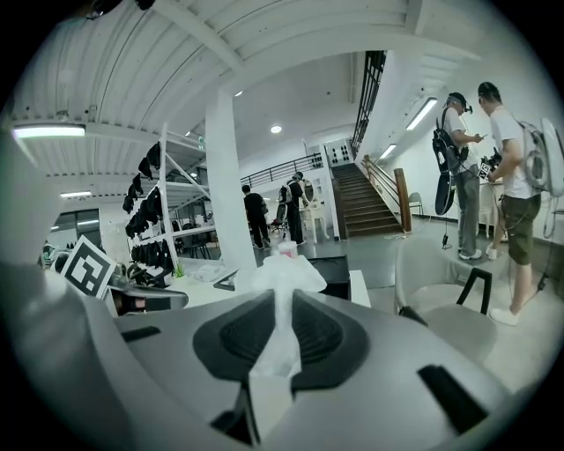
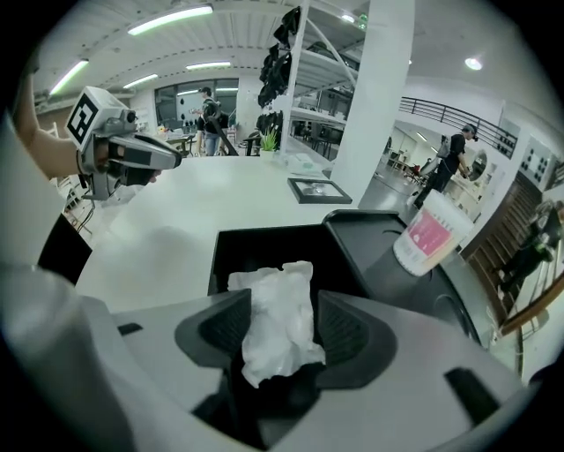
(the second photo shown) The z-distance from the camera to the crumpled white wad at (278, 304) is 0.1 meters.
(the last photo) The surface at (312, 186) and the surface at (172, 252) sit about 0.4 meters from each other.
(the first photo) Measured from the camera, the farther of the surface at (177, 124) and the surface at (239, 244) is the surface at (177, 124).
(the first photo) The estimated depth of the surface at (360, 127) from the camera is 3.7 meters.
